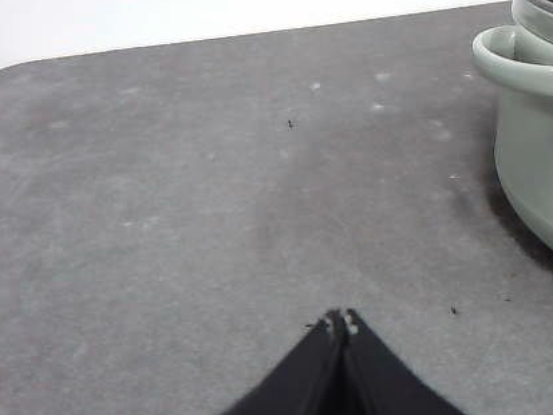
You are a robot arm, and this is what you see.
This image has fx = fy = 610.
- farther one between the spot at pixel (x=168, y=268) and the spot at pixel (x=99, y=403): the spot at pixel (x=168, y=268)
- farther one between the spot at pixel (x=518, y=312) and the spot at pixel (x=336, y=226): the spot at pixel (x=336, y=226)
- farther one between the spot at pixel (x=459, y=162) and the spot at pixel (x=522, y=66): the spot at pixel (x=459, y=162)
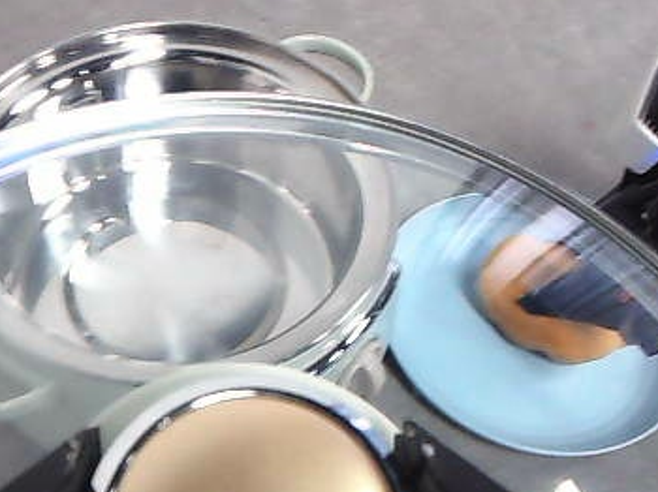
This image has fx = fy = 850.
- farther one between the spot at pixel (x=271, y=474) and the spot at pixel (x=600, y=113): the spot at pixel (x=600, y=113)
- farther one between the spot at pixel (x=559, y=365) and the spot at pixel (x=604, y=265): the spot at pixel (x=559, y=365)
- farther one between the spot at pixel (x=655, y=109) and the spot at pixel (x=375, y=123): the spot at pixel (x=655, y=109)
